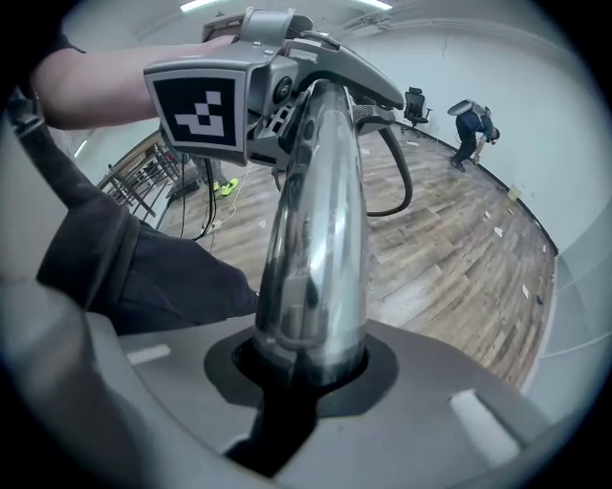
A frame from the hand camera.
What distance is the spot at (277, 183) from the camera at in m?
Approximately 1.42 meters.
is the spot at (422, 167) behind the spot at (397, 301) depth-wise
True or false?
True.
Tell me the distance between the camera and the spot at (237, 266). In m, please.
About 1.03 meters from the camera.
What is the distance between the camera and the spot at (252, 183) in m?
The spot at (252, 183) sits about 1.70 meters away.
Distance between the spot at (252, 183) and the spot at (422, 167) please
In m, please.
Straight line: 2.40 meters.
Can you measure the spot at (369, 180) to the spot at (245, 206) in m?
It's about 1.41 meters.
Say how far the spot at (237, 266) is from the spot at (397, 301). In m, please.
Close to 1.13 meters.
